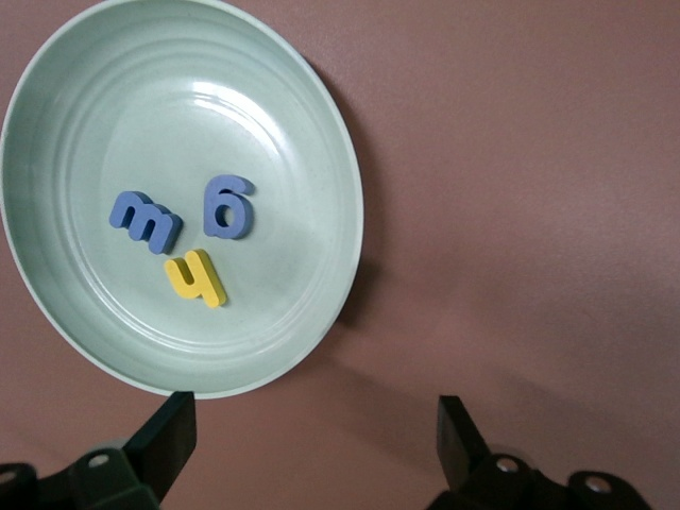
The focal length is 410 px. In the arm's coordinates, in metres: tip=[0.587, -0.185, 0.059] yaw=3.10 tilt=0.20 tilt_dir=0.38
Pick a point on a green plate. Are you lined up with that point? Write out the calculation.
Green plate: pixel (154, 98)
Spot straight below the gripper: (346, 352)
Offset right in the picture ≈ -0.100 m
Offset up in the picture ≈ 0.138 m
Picture right, in the arm's axes = (cos(yaw), sin(yaw)) = (cos(3.10), sin(3.10)) = (-0.999, 0.042)
Picture up, in the arm's axes = (-sin(yaw), cos(yaw)) = (-0.042, -0.999)
Move = offset right × picture right + offset up × picture up = -0.100 × (-0.999, 0.042) + 0.138 × (-0.042, -0.999) = (0.094, -0.142) m
Goal = tip + move = (0.587, -0.185) + (0.094, -0.142) = (0.681, -0.327) m
Distance to move = √(0.094² + (-0.142)²) = 0.170 m
Lined up (within 0.02 m)? 0.170 ≥ 0.02, so no
